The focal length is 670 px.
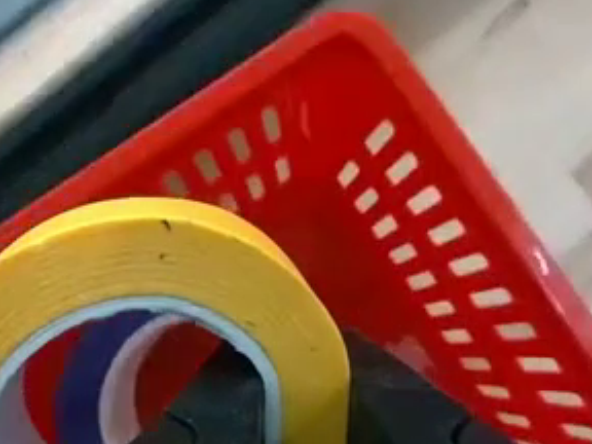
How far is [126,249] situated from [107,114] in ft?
0.267

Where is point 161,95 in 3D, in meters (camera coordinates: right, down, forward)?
(-0.031, -0.029, 0.153)

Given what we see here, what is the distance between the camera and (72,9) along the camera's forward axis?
16.1cm

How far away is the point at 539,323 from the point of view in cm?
11.2

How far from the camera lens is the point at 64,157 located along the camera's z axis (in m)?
0.152

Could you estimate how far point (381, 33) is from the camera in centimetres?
10.5

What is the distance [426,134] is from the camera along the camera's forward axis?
0.107 metres

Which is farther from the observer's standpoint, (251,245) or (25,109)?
(25,109)

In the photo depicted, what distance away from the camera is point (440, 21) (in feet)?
0.549

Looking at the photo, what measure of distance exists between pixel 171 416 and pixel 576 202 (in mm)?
122

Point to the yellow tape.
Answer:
[120,325]

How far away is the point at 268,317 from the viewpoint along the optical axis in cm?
8.4

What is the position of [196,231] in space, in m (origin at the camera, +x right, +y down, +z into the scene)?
(-0.012, 0.001, 0.081)

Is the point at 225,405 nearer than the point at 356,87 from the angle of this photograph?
Yes

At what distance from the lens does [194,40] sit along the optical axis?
15.4 cm

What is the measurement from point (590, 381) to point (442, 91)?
0.081 metres

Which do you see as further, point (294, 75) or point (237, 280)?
point (294, 75)

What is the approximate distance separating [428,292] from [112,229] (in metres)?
0.079
